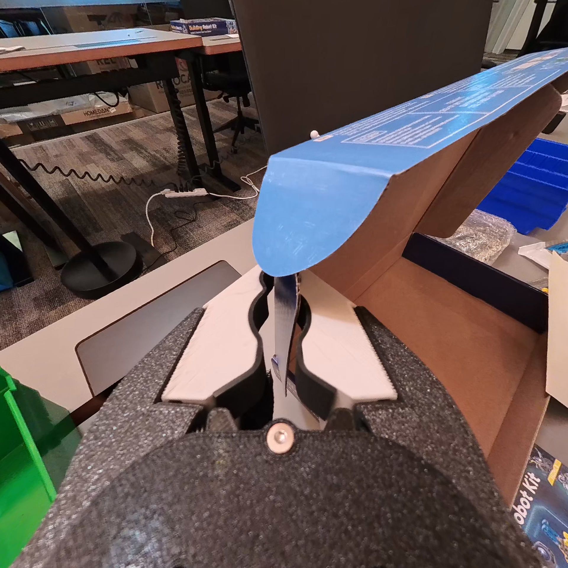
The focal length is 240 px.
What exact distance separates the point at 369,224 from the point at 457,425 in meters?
0.196

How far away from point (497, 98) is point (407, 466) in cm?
16.2

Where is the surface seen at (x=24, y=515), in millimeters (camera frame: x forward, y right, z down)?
(229, -250, 223)

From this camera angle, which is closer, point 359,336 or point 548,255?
point 359,336

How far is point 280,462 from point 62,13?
385.1cm

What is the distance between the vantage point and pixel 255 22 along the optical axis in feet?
0.774

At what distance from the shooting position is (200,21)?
4.403 ft

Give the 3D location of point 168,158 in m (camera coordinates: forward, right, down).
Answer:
(2.266, -1.099, -1.192)

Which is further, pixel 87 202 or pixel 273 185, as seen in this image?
pixel 87 202

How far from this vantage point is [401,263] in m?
0.431

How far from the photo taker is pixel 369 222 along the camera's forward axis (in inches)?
8.80

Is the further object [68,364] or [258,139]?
[258,139]

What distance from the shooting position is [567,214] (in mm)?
515

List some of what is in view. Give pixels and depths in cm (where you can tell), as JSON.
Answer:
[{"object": "blue bin", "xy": [528, 184], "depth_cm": 42.3}, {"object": "bubble-wrap bag", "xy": [479, 233], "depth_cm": 42.6}, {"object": "green bin", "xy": [18, 445]}, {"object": "open box", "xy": [445, 353], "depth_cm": 32.5}]

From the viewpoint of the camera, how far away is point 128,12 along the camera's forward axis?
2459 millimetres

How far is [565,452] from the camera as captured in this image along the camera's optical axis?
255 mm

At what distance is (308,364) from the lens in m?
0.072

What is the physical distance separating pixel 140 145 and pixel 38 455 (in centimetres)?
306.3
